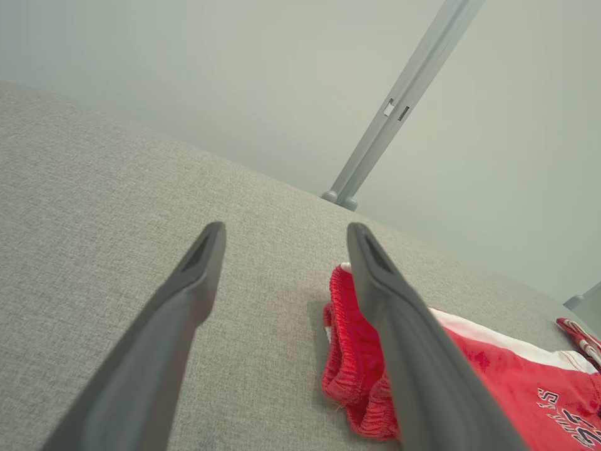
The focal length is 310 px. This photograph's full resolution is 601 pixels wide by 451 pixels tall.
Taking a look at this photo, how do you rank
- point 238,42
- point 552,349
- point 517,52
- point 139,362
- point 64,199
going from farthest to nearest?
point 517,52 → point 238,42 → point 552,349 → point 64,199 → point 139,362

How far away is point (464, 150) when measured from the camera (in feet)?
2.44

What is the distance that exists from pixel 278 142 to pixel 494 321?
0.52 meters

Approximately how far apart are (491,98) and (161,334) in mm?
811

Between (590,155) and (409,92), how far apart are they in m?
0.51

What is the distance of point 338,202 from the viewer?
0.80 meters

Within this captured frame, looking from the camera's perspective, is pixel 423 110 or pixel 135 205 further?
pixel 423 110

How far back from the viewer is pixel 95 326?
0.16 m

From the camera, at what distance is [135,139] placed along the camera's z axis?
13.07 inches

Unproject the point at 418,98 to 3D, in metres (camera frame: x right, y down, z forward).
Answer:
(0.252, -0.271, 0.664)

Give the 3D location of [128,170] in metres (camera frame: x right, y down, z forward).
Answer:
(-0.163, -0.052, 0.277)

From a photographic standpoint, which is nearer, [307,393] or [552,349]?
[307,393]

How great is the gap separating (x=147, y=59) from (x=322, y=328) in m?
0.61

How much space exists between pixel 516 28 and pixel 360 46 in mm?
307

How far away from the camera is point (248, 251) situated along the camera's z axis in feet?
0.87

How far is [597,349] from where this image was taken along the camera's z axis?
0.41m

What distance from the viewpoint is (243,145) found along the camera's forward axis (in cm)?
68.7

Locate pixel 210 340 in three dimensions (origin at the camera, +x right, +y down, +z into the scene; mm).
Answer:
(-57, 73, 191)

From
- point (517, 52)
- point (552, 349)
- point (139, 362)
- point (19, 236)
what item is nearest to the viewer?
point (139, 362)

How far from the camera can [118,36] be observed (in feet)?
1.75

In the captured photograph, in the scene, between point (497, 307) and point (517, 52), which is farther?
point (517, 52)

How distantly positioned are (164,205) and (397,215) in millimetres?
696

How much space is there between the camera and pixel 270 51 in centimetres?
57.9
